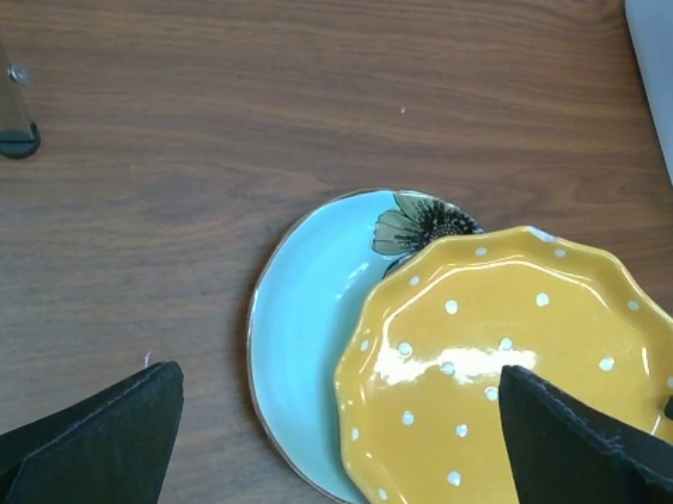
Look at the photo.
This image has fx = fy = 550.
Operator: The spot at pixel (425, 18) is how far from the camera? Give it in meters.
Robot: 0.413
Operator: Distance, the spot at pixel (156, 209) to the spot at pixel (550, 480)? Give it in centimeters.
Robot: 26.6
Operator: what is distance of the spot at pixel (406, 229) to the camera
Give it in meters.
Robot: 0.348
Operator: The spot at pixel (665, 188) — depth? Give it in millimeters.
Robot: 473
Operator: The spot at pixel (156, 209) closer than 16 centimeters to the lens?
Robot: no
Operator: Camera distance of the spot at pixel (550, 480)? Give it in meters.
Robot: 0.103
